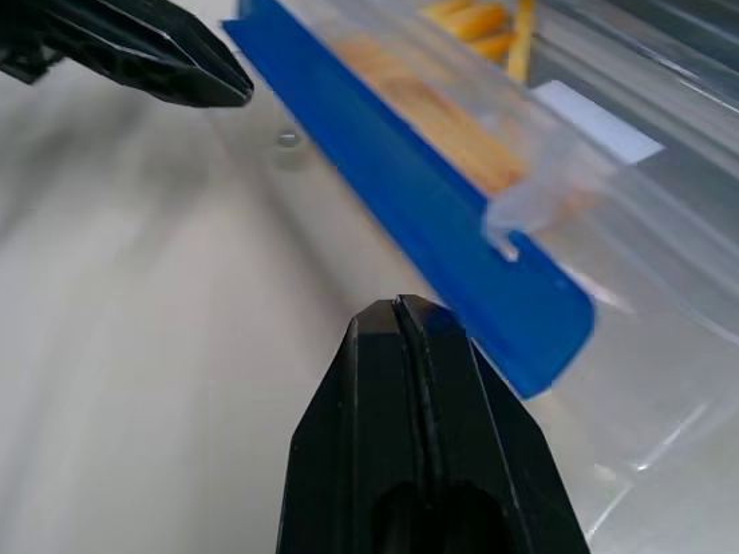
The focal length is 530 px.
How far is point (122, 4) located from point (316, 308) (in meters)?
0.11

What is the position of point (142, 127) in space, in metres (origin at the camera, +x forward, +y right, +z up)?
(0.250, -0.108, 0.071)

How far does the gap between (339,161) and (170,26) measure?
0.08 meters

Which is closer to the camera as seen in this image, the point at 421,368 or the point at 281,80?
the point at 421,368

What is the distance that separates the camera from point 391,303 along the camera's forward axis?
0.10 m

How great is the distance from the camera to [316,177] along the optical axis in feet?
0.71

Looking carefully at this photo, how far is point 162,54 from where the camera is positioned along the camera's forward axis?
0.547ft

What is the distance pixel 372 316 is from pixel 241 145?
6.76 inches

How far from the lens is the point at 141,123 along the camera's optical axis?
251 millimetres

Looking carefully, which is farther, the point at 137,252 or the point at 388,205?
the point at 137,252

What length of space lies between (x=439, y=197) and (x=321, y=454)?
0.07 meters

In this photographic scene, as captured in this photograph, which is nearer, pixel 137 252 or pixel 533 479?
pixel 533 479

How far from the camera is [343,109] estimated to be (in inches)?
5.57

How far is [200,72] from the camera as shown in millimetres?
171

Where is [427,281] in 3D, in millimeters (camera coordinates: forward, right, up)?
(114, 12, -1)

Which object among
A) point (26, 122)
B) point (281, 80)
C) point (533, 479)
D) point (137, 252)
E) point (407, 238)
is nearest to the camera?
point (533, 479)

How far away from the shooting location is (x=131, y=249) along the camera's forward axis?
7.84 inches

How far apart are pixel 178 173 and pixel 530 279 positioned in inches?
6.85

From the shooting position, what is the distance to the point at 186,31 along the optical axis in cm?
16.8

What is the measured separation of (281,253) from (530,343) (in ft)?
0.38

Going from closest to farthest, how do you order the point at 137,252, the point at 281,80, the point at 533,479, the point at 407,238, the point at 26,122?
the point at 533,479 → the point at 407,238 → the point at 281,80 → the point at 137,252 → the point at 26,122

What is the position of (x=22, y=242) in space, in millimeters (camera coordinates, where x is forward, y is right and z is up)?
(205, -135, 13)

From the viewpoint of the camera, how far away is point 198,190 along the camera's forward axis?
21.8cm
